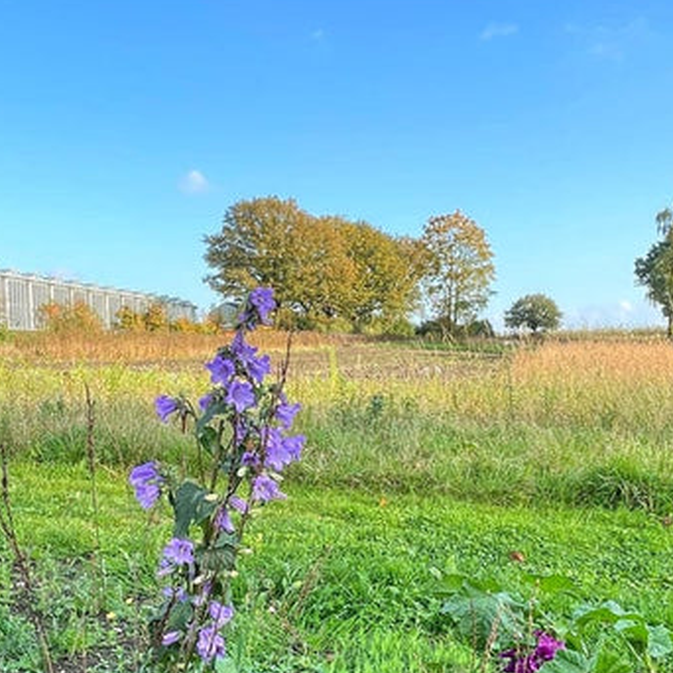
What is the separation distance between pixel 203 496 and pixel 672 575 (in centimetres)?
294

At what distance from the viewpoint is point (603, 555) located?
12.9 feet

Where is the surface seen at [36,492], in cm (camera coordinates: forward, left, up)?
(494, 205, -107)

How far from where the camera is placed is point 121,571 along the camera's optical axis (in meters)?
3.26

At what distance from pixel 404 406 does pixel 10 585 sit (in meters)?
5.19

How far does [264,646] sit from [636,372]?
794 cm

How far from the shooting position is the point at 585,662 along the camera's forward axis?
1.32 meters

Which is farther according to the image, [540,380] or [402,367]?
[402,367]

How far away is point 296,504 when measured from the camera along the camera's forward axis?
16.3 feet

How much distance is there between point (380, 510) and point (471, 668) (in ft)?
9.44

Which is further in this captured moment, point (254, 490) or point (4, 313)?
point (4, 313)

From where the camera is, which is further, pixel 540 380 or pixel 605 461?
pixel 540 380

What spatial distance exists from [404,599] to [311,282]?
29.6 m

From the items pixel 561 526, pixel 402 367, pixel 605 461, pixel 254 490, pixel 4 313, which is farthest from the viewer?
pixel 4 313

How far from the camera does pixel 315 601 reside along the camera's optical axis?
3147 mm

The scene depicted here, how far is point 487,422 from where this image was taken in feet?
24.0

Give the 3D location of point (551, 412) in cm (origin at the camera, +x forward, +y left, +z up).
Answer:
(774, -207, -80)

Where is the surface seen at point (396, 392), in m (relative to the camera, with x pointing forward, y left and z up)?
(8.51, -0.63, -0.67)

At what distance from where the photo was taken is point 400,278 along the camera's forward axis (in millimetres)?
40388

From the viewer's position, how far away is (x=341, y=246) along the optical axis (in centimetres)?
4079

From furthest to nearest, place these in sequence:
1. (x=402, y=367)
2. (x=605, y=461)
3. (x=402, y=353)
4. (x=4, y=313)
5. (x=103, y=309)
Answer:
(x=103, y=309)
(x=4, y=313)
(x=402, y=353)
(x=402, y=367)
(x=605, y=461)

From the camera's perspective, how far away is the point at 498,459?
5.77m

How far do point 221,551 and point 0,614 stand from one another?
62.1 inches
